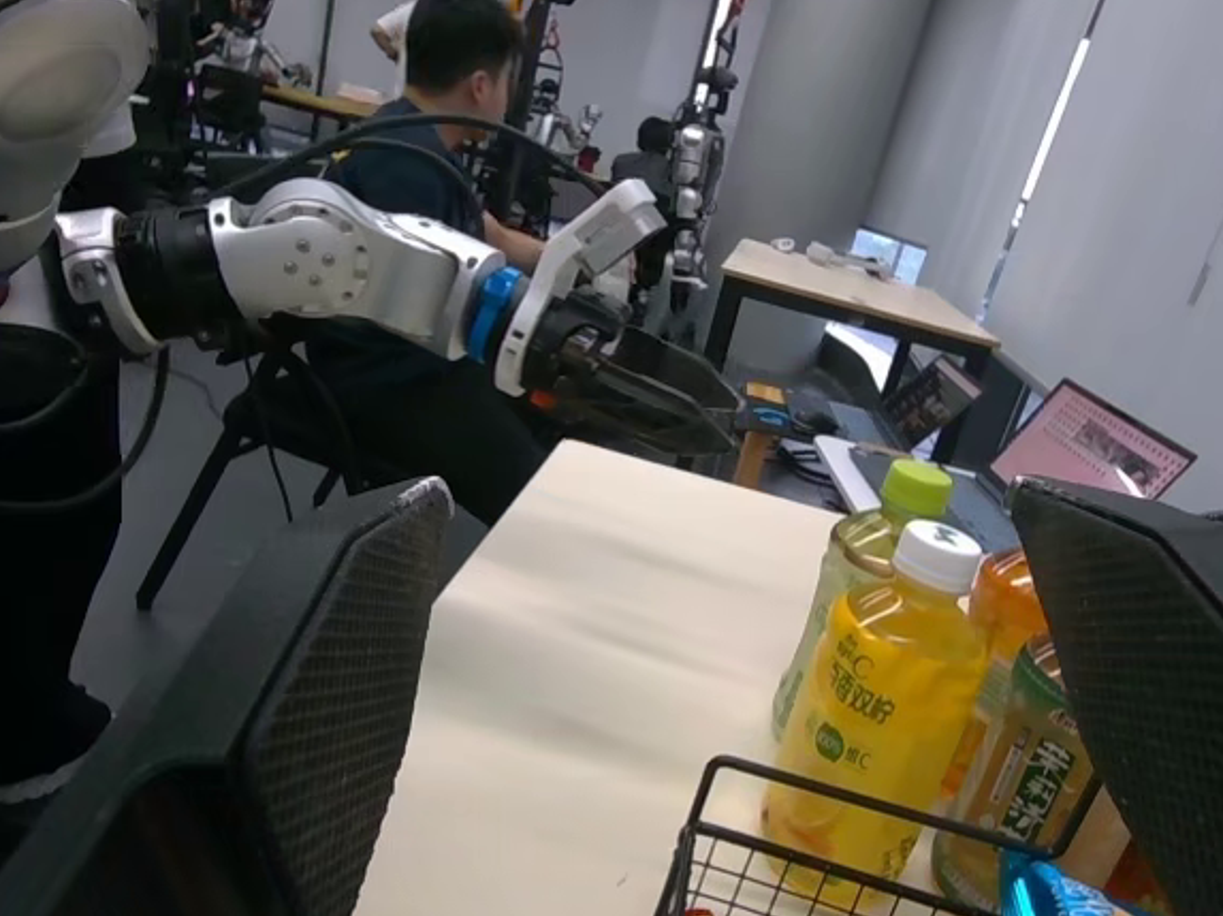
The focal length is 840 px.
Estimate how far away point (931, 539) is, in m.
0.315
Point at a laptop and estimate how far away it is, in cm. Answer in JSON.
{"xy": [1078, 436], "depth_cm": 123.8}
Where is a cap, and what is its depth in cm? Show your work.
Position in the image: (935, 554)
Opposite edges: (898, 543), (975, 569)
Size in the image = sqrt((975 - 898)**2 + (569 - 543)**2) = 81 px
Physical size ~ 2.9 cm
Depth = focal length * physical size / size in the image = 840 * 2.9 / 81 = 30.1 cm
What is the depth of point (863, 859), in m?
0.332
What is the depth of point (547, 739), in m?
0.388
